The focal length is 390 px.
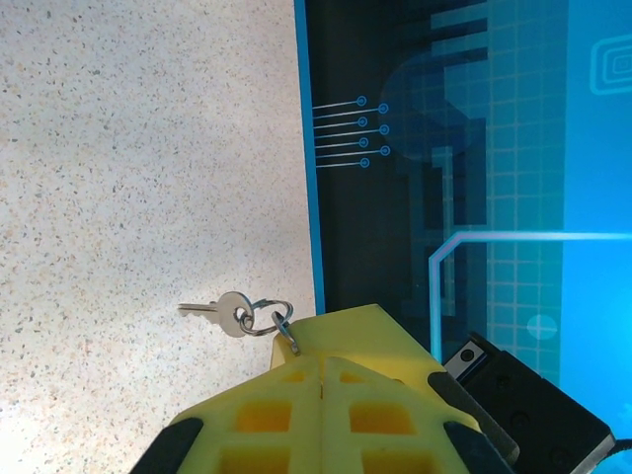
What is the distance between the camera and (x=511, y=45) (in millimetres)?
585

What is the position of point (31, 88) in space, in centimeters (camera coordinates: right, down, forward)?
(-20.2, -10.5, 27.0)

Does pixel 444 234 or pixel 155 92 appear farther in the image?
pixel 444 234

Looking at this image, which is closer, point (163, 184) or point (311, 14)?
point (163, 184)

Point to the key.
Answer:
(232,313)

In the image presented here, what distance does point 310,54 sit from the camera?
2.352 feet

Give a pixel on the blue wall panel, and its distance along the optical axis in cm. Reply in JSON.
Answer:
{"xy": [494, 148], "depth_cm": 61.7}

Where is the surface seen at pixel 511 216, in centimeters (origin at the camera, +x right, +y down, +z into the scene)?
(31.8, -3.2, 62.3)

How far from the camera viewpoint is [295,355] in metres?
0.101

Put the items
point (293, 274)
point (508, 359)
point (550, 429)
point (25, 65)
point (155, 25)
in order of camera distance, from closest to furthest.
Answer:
1. point (550, 429)
2. point (508, 359)
3. point (25, 65)
4. point (155, 25)
5. point (293, 274)

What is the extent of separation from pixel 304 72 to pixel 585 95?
0.449 m

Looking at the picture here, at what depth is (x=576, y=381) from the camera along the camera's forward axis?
0.622m

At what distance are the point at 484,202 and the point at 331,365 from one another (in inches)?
24.56

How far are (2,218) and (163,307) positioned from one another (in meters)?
0.162

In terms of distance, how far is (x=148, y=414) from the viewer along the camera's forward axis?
1.184 feet

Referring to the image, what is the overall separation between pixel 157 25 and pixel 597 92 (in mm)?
592

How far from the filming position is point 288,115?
2.057 feet

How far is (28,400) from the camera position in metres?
0.266

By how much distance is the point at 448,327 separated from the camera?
69.1cm
